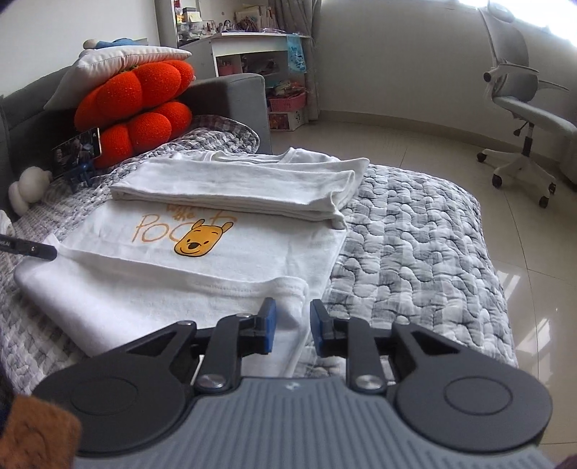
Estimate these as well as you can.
Prompt: When you look at this picture and think about how far things are from the camera, which would you say is nearer, point [388, 285] or point [138, 175]?
Response: point [388, 285]

Prompt: How far does point [464, 335] lie from the point of view of this shot?
Response: 15.1 cm

Prompt: Depth of point [307, 84] minus depth of point [368, 286]?
Response: 165.3 cm

Prompt: What is the depth value of point [429, 81]?
Response: 150.6 cm

Prompt: How far off is point [277, 31] from whoever took this picture?
Response: 143.5 cm

Prompt: Distance between point [138, 175] and point [307, 84] please
Response: 187.6 cm

